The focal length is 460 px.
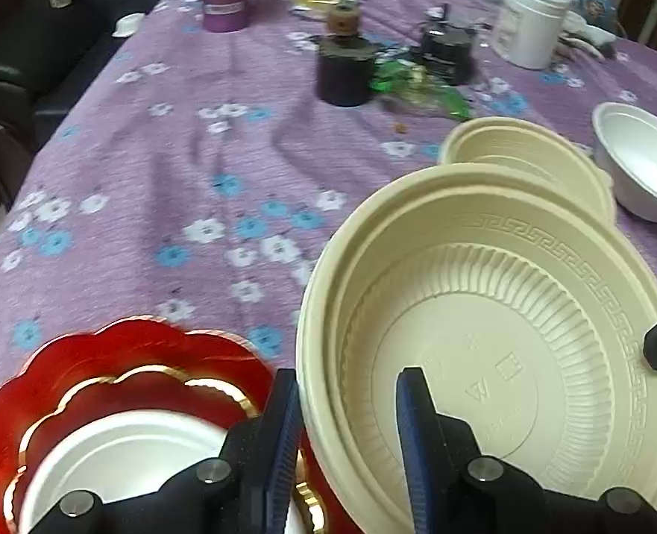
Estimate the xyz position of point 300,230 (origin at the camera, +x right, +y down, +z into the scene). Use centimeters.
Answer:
(-2.0, -2.7, 33.0)

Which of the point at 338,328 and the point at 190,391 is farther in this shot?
the point at 190,391

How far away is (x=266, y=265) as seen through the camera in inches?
12.22

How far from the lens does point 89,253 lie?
29.1 cm

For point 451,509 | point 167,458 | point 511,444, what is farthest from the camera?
point 167,458

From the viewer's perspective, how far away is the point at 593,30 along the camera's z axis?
1.800 feet

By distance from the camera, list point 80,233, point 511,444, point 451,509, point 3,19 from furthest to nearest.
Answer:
1. point 3,19
2. point 80,233
3. point 511,444
4. point 451,509

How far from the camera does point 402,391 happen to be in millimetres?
112

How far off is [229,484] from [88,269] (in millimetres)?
257

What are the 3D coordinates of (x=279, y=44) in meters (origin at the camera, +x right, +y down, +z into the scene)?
(-0.061, -0.263, 0.496)

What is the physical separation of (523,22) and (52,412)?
59.9cm

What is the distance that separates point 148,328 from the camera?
0.222m

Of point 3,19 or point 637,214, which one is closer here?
point 637,214

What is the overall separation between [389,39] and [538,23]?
0.189 meters

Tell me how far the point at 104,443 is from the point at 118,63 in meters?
0.431

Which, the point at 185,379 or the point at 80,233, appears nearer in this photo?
the point at 185,379

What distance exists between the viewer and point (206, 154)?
0.365 m

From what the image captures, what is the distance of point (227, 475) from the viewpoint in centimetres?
7.8

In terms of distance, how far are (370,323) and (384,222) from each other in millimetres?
36

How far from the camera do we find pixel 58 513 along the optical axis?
6.3cm

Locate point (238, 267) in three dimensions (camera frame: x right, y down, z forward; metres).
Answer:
(-0.061, 0.000, 0.307)

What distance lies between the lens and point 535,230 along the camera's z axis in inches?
6.84

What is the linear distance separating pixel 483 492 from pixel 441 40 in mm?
465
